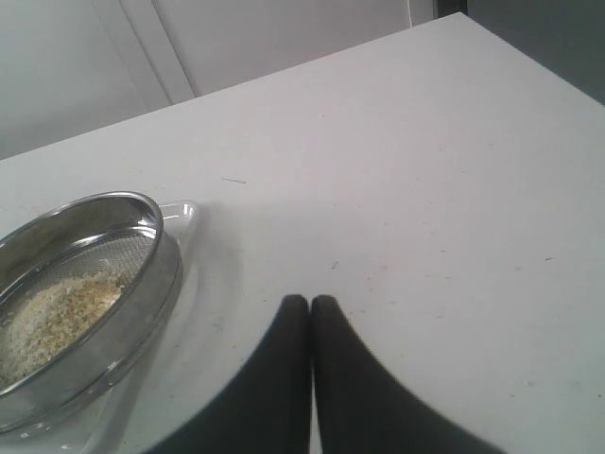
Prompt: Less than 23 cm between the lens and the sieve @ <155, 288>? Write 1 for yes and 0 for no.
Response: 0

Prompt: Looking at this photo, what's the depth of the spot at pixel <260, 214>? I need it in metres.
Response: The spot at pixel <260, 214> sits about 0.448 m away.

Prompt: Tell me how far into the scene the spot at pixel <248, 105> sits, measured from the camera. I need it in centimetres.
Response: The depth is 65.5 cm.

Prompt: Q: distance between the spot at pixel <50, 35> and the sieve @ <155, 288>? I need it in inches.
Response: It's about 30.6 in.

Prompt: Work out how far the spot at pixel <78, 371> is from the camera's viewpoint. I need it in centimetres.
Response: The camera is 29.0 cm from the spot at pixel <78, 371>.

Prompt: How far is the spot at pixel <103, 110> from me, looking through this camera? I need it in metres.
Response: It's roughly 1.012 m from the lens.

